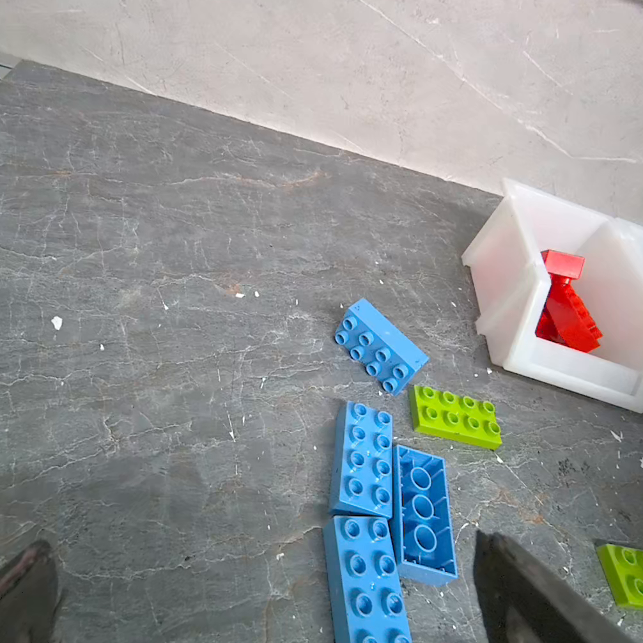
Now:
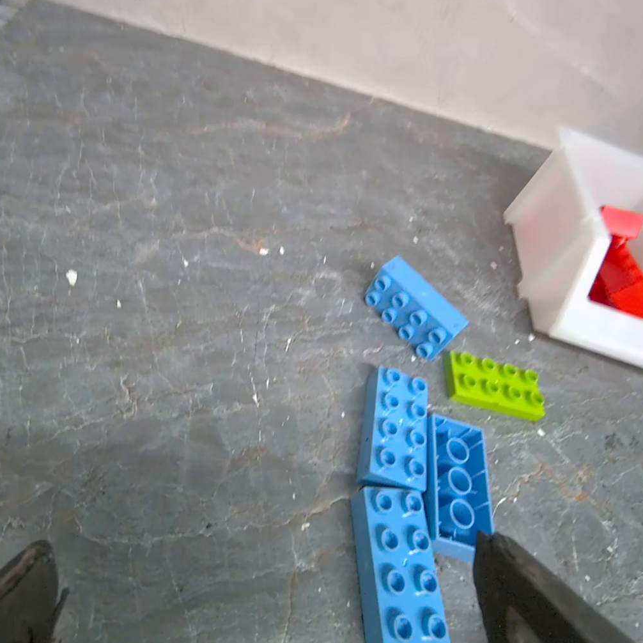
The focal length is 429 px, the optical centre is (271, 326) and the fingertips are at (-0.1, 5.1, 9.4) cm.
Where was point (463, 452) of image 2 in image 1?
[425, 480]
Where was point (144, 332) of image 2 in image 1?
[126, 374]
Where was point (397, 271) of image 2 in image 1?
[362, 312]
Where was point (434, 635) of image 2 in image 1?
out of view
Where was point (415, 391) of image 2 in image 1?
[380, 424]
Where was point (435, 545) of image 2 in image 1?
[401, 569]
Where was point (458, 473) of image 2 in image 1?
[421, 500]
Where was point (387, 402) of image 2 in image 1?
[354, 434]
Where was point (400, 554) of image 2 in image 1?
[368, 579]
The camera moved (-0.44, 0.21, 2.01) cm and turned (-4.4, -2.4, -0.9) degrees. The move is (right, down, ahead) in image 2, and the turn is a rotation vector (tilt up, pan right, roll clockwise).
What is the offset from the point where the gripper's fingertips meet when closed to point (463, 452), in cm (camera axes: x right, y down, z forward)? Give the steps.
In image 1: (425, 480)
Lens distortion: small, but non-square pixels can throw off triangulation
Depth ≈ 24.1 cm
Right of the camera ≈ 10.8 cm
Down from the camera ≈ 6.6 cm
From the fingertips = (right, down, depth) − fingertips = (10.8, 6.6, 24.1) − (-0.1, 5.1, 9.4) = (10.9, 1.5, 14.7) cm
Is that point where the fingertips would close? no
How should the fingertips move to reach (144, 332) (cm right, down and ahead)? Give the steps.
In image 1: (126, 374)
Lens distortion: small
Corrected for the turn = (126, 374) rotated by (4.4, 2.4, 0.9) degrees = (146, 338)
Disparity in y = 338 − 332 = 6 px, too small to triangulate
Depth ≈ 25.8 cm
Right of the camera = (x − centre x) × depth ÷ focal length = (144 − 271) × 25.8 ÷ 429 = -7.6 cm
Down from the camera = (y − centre y) × depth ÷ focal length = (332 − 326) × 25.8 ÷ 429 = 0.4 cm
From the fingertips = (right, down, depth) − fingertips = (-7.6, 0.4, 25.8) − (-0.1, 5.1, 9.4) = (-7.5, -4.7, 16.4) cm
Is that point where the fingertips would close? no
